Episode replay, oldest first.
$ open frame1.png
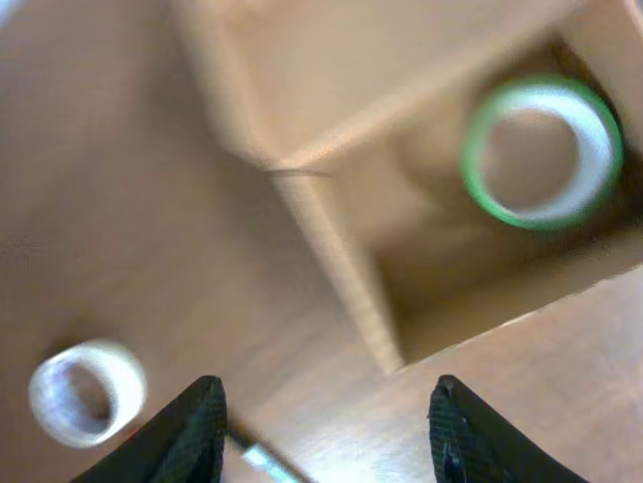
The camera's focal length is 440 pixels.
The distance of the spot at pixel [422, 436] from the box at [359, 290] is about 17.8 cm.
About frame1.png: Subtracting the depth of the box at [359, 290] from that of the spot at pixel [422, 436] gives 10.2 cm.
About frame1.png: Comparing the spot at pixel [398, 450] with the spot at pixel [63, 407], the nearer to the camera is the spot at pixel [398, 450].
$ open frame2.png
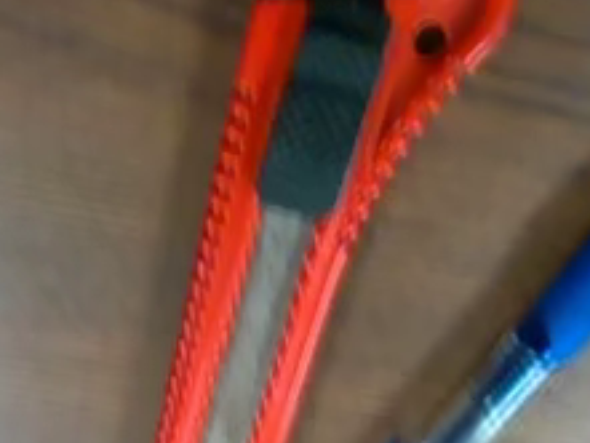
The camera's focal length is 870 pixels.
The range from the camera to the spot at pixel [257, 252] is 15.3 cm.
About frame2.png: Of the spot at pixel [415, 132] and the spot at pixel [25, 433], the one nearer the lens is the spot at pixel [415, 132].
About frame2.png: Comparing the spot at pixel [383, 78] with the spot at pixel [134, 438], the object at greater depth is the spot at pixel [134, 438].
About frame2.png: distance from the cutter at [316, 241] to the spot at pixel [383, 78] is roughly 3.0 cm
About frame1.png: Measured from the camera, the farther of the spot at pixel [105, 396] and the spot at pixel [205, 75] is the spot at pixel [105, 396].
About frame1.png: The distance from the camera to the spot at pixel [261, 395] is 38.2 cm.
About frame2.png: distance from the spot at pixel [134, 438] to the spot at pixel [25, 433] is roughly 2.2 cm
